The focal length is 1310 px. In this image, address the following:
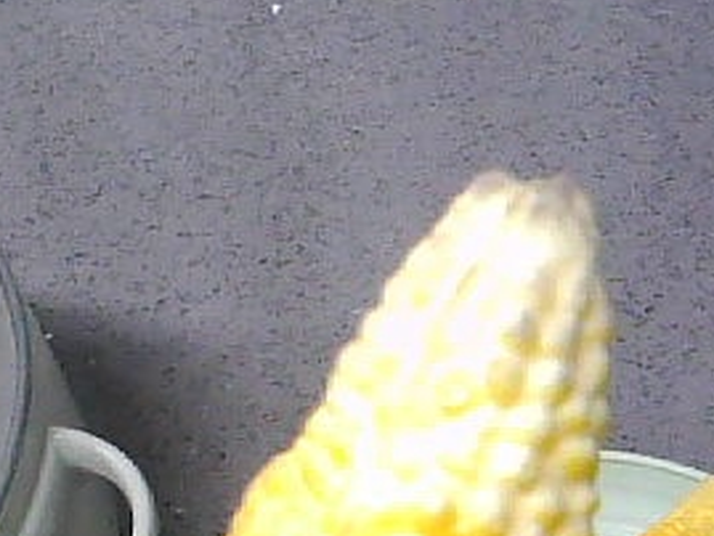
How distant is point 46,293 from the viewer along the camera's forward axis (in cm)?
55.3

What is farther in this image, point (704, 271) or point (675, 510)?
point (704, 271)

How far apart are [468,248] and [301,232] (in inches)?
17.90

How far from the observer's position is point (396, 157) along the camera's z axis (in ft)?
1.96

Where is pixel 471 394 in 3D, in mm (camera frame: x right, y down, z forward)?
(9, 10, 106)

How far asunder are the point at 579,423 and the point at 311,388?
40.6 centimetres

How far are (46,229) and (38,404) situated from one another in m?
0.23

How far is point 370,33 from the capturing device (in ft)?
2.15

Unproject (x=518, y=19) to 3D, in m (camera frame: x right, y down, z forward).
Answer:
(0.080, -0.123, 0.656)

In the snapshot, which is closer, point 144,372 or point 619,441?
point 619,441

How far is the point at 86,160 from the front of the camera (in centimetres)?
60.4

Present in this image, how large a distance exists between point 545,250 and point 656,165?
19.24 inches

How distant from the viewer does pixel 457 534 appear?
0.336 ft

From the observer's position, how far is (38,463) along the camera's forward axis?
0.35m

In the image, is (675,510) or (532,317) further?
(675,510)

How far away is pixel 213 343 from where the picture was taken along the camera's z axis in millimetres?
529

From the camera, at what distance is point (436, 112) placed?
615 mm

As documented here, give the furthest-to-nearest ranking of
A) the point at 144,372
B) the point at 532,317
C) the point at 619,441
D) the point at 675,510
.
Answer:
the point at 144,372 → the point at 619,441 → the point at 675,510 → the point at 532,317

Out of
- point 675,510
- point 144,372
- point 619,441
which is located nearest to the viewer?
point 675,510

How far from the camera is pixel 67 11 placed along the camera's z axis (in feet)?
2.22

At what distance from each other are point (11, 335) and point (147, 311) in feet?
0.56

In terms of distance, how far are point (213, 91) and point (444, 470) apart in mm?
542

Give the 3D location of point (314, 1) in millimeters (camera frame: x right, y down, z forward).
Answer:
(-21, -135, 674)
